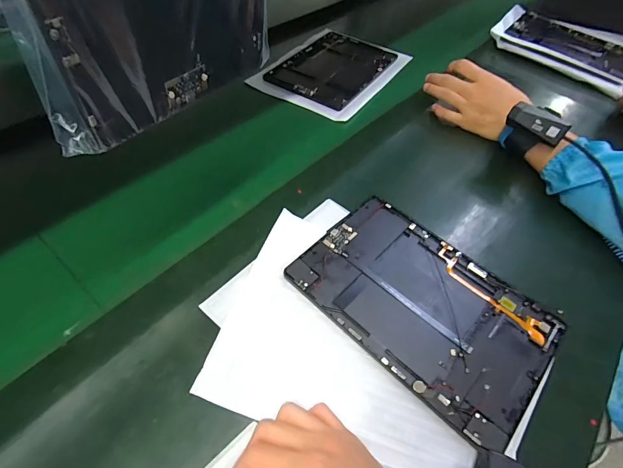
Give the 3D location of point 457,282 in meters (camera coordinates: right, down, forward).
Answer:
(0.150, 0.050, 0.367)

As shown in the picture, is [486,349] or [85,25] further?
[486,349]

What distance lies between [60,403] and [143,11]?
28.9cm

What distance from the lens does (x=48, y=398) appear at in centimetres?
27.9

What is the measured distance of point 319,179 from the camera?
1.516ft

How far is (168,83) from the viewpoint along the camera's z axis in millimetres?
253

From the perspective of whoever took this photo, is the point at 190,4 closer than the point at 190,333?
Yes

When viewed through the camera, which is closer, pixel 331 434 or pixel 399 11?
pixel 331 434

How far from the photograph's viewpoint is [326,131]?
0.518m

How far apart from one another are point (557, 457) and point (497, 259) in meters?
0.186

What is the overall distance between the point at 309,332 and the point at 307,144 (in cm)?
27.0

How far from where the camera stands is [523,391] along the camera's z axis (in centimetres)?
30.8

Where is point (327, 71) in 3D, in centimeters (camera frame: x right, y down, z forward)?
(2.8, -29.3, 64.3)

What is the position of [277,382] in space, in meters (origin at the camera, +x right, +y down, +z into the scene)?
(-0.029, 0.124, 0.299)

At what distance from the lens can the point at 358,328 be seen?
33.1 cm

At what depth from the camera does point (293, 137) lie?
0.492 m

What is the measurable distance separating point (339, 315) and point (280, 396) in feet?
0.293

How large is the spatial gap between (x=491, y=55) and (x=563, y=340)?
25.48 inches

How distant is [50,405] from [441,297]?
34.8 cm

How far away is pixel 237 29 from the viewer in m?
0.272

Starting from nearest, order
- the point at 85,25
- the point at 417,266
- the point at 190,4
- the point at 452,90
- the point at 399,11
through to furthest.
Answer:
the point at 85,25 → the point at 190,4 → the point at 417,266 → the point at 452,90 → the point at 399,11

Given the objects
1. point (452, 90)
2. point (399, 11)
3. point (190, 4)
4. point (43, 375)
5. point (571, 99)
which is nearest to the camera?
point (190, 4)

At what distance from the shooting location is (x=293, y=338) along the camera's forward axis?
0.323 metres
